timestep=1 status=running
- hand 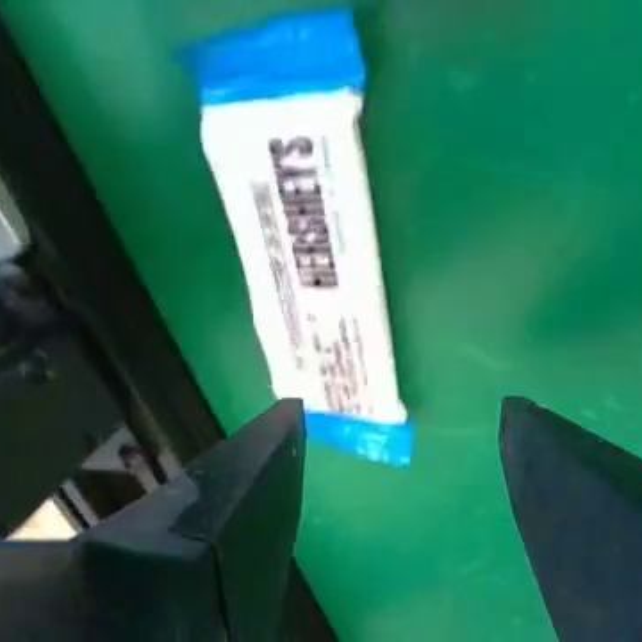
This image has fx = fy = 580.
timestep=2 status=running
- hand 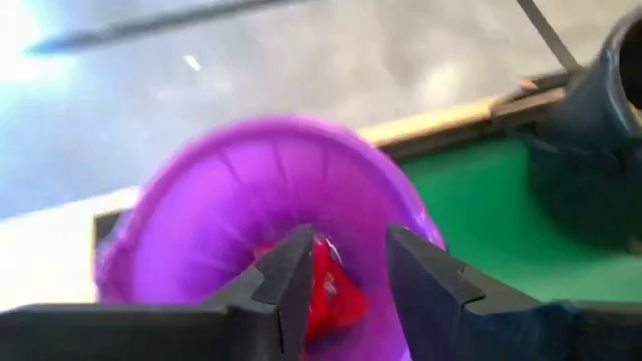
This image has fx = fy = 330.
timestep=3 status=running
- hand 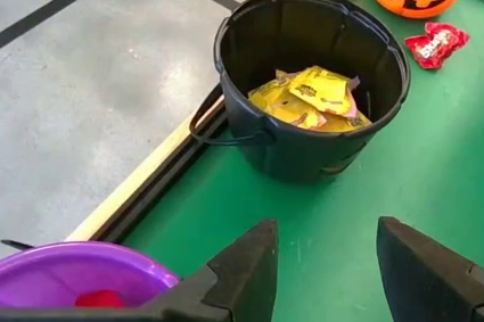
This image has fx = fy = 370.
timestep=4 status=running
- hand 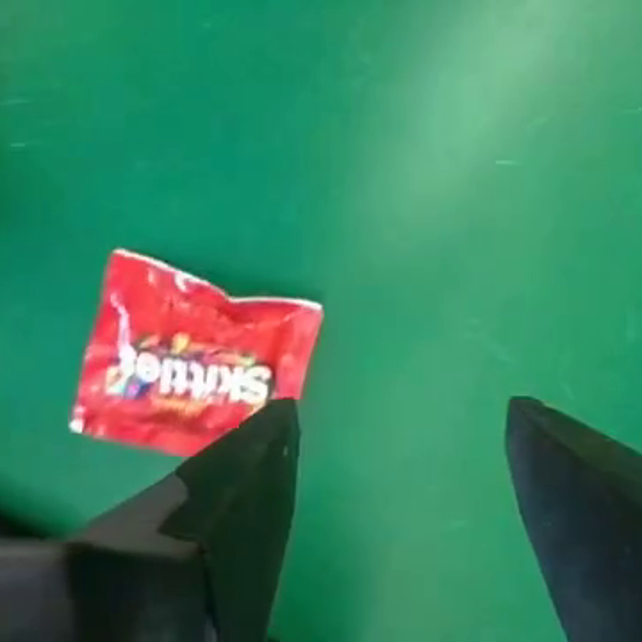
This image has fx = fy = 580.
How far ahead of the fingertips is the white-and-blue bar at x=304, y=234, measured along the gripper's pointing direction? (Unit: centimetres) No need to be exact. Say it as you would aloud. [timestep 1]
Two centimetres.
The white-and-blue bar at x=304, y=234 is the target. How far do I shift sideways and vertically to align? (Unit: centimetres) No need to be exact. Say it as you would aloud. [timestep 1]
Left two centimetres, then up three centimetres.
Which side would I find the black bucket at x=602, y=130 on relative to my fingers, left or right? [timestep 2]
Right.
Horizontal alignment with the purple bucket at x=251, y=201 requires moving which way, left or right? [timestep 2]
Left.
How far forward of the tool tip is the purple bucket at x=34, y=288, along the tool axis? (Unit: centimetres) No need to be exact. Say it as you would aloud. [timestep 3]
Ten centimetres.
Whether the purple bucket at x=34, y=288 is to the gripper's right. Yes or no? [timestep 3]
No.
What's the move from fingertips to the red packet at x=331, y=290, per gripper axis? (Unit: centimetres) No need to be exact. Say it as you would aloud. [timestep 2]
Left zero centimetres, then down ten centimetres, then forward ten centimetres.
